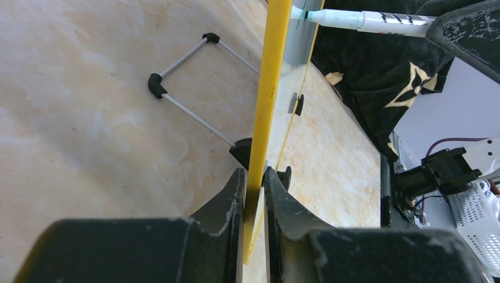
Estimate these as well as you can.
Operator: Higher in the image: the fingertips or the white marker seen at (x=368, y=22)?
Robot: The white marker seen at (x=368, y=22)
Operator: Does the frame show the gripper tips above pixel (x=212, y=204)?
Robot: Yes
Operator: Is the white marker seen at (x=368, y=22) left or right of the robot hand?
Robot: Right
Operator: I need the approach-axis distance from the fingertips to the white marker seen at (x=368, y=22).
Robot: Roughly 5.3 centimetres
